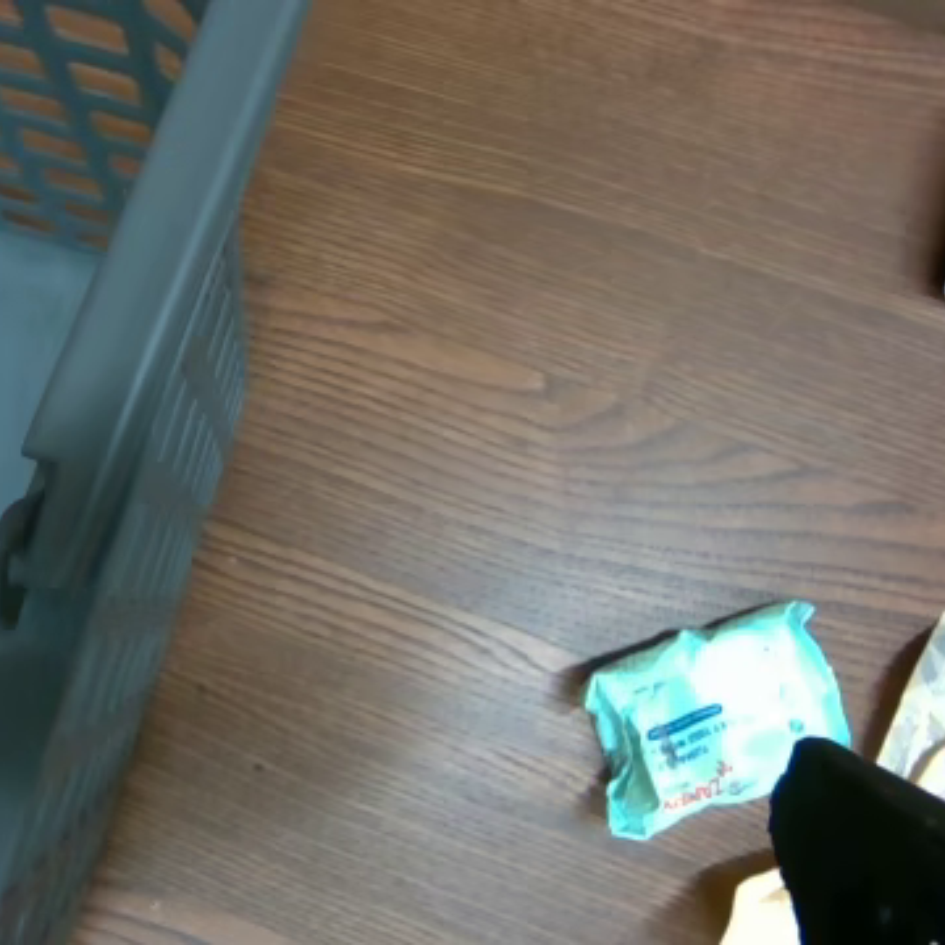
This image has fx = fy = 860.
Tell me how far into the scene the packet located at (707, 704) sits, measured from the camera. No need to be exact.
Close to 37 cm.

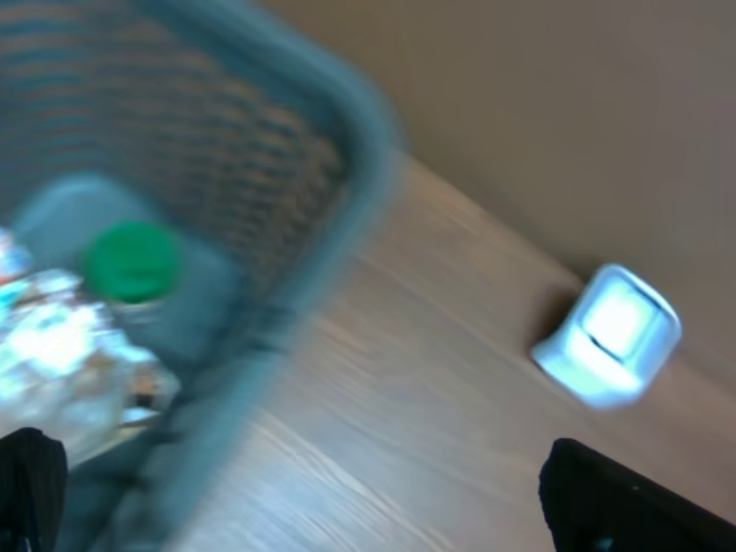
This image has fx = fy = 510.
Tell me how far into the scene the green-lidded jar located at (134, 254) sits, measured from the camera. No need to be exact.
Close to 40 cm.

